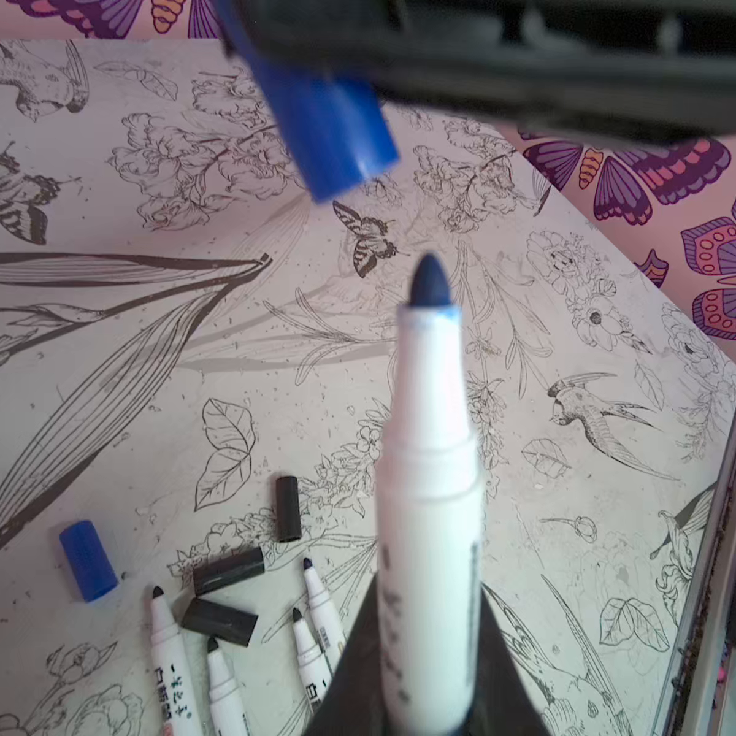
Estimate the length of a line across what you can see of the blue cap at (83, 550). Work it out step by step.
True span ≈ 3.5 cm
Edges: (72, 524), (103, 595)
Span in the image = sqrt((103 - 72)^2 + (595 - 524)^2) = 77 px
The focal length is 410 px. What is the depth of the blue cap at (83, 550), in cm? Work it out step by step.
Depth = focal length * true span / span in the image = 410 * 3.5 / 77 = 18.6 cm
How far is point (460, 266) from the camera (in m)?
0.442
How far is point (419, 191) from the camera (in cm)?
48.1
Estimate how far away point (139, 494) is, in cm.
23.0
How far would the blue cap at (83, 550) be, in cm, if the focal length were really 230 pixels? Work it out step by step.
Depth = focal length * true span / span in the image = 230 * 3.5 / 77 = 10.5 cm
